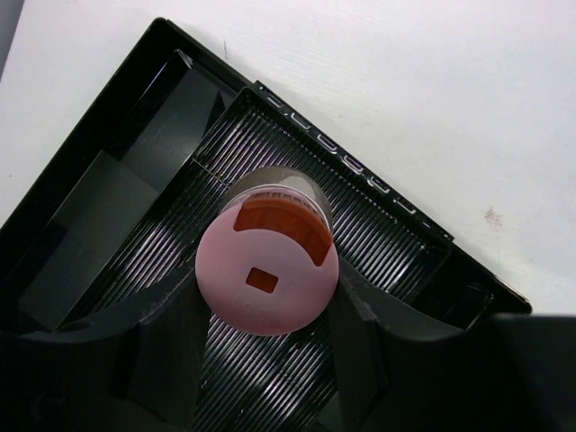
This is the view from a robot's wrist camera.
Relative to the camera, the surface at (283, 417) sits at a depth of 31.5 cm.
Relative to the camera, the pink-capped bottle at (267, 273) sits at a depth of 11.2 cm.
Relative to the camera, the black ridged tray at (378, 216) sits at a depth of 32.0 cm.
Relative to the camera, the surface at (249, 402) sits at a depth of 31.5 cm.
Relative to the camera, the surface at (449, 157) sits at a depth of 32.8 cm.
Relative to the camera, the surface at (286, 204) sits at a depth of 10.9 cm.
